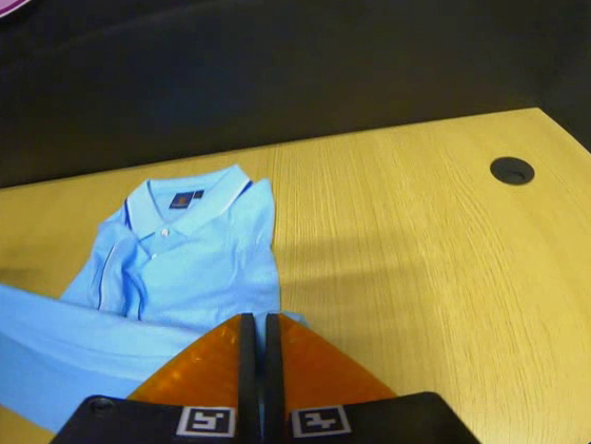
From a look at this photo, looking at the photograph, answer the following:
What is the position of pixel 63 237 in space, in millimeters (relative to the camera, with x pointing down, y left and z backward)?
(36, 300, -371)

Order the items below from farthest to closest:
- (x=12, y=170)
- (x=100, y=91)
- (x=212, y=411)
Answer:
(x=12, y=170), (x=100, y=91), (x=212, y=411)

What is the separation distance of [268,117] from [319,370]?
1.205 feet

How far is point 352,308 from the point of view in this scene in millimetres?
241

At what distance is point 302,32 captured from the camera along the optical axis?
0.961 ft

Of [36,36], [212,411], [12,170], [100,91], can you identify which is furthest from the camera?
[12,170]

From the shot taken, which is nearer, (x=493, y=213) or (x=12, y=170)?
(x=493, y=213)

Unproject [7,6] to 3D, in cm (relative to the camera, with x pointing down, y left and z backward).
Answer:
(-24.6, 30.6, -18.7)

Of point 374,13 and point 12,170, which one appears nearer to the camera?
point 374,13

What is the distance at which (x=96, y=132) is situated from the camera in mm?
397

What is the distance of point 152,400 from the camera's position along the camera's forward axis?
0.08m

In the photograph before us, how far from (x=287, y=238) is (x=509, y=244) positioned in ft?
0.65

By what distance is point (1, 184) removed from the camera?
0.48m

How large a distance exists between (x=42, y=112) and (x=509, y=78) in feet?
2.11

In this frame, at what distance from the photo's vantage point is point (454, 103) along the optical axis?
396mm

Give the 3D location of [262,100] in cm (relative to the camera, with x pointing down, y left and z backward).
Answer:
(-16.2, 3.7, -37.8)

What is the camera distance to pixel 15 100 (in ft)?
1.03

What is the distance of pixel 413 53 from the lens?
1.059 ft

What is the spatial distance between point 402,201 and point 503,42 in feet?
0.86

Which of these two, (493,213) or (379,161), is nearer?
(493,213)

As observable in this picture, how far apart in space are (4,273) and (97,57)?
34.5 cm

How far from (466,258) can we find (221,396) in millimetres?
226

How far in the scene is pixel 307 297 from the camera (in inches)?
10.09
